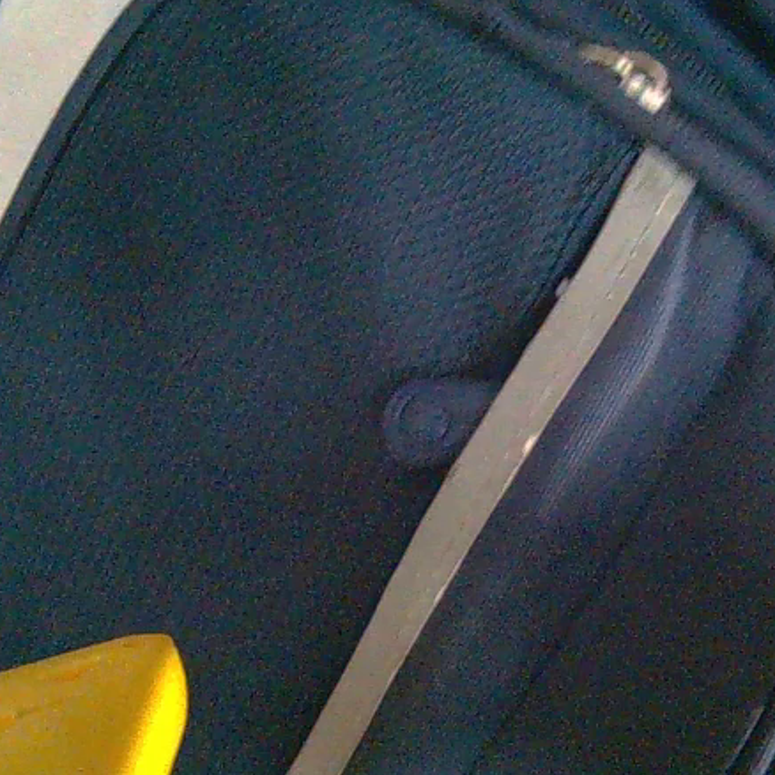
Query: If the camera panned right, would the student bag at (237, 344)'s distance from the centre of the view grow?
Result: yes
Query: Sorting detections by x descending, would the student bag at (237, 344) come before or after an object sitting exactly at the image centre?
Result: after
